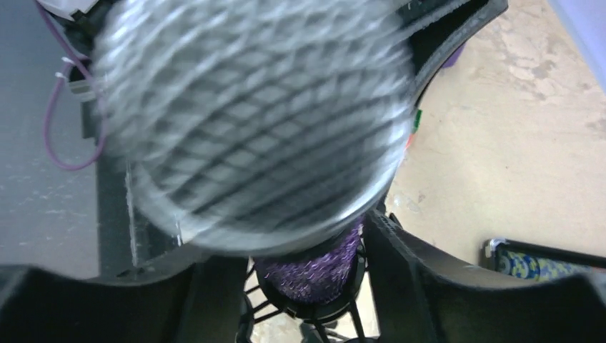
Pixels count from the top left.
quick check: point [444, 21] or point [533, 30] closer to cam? point [444, 21]
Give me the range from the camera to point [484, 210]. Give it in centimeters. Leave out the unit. 44.6
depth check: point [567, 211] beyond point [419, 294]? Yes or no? yes
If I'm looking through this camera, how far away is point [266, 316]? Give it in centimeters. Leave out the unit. 39.7
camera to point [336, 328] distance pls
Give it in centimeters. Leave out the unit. 39.8
